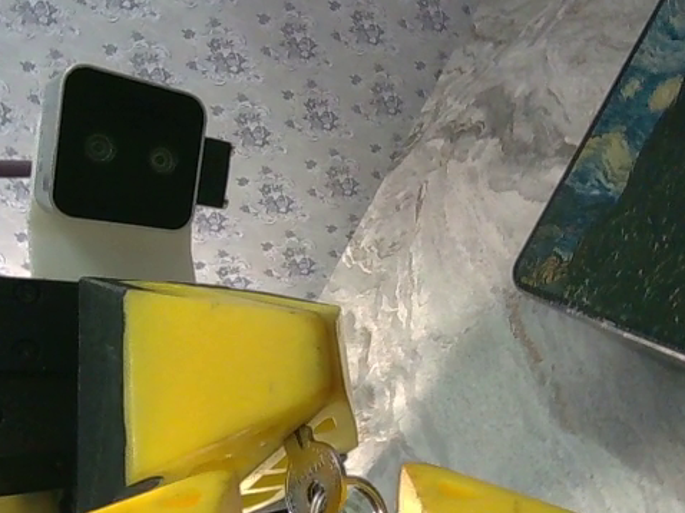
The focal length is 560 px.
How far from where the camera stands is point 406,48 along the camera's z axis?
0.682 m

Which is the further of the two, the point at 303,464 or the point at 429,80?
the point at 429,80

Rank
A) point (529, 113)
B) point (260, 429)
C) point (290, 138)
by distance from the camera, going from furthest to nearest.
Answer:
point (290, 138), point (529, 113), point (260, 429)

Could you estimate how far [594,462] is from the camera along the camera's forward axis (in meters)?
0.284

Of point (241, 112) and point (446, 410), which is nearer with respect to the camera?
point (446, 410)

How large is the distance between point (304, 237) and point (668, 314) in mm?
529

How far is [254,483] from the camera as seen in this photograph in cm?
10.0

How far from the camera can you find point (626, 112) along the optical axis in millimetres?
251

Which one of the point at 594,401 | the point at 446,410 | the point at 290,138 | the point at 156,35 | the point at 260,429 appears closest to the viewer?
the point at 260,429

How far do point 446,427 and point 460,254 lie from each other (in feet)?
0.477

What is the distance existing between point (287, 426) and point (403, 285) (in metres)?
0.436

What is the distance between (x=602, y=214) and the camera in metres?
0.238

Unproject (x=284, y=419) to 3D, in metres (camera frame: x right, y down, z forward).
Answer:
(-0.010, 0.027, 0.091)

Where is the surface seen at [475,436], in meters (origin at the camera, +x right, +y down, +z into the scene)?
(0.085, 0.116, 0.361)

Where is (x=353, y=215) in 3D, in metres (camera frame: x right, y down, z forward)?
(0.013, -0.051, 0.706)

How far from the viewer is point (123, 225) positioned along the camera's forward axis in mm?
152

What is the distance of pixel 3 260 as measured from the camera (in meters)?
0.589

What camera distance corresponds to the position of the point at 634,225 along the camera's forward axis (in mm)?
222

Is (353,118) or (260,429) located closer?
(260,429)

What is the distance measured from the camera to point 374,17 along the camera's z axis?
2.181 ft

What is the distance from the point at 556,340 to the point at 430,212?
0.223 meters

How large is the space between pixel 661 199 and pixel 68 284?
20.8 cm

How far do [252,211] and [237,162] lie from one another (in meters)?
0.060
